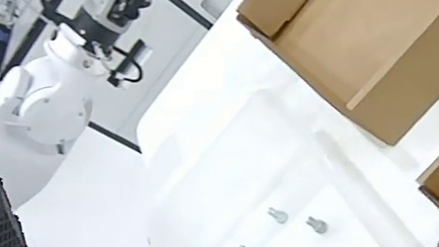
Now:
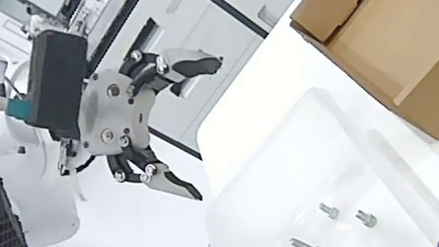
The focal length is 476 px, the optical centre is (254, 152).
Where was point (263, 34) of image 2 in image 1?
[207, 25]
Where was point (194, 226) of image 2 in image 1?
[133, 229]
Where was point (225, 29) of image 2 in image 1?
[167, 18]
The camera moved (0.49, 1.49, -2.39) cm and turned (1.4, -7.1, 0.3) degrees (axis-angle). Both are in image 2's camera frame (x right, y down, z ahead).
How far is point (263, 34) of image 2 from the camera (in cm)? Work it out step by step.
Same point in image 1: (207, 25)
Lens distortion: small
Corrected for the turn = (207, 25) rotated by (-1.4, 7.1, -0.3) degrees = (266, 38)
Shift in y = 38 - 34 = 4 px, too small to triangulate
Depth ≈ 118.3 cm
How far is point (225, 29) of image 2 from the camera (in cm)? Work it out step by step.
Same point in image 1: (167, 18)
Lens distortion: small
Corrected for the turn = (167, 18) rotated by (-1.4, 7.1, -0.3) degrees = (227, 33)
Shift in y = 33 - 29 = 4 px, too small to triangulate
Depth ≈ 116.1 cm
